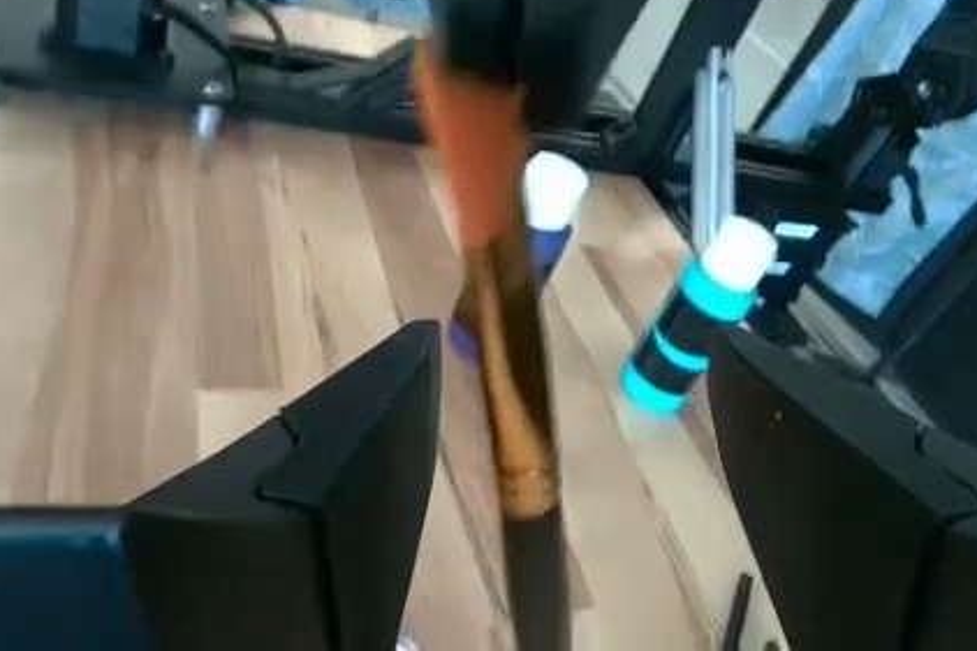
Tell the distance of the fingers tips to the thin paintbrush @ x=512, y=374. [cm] 3.9
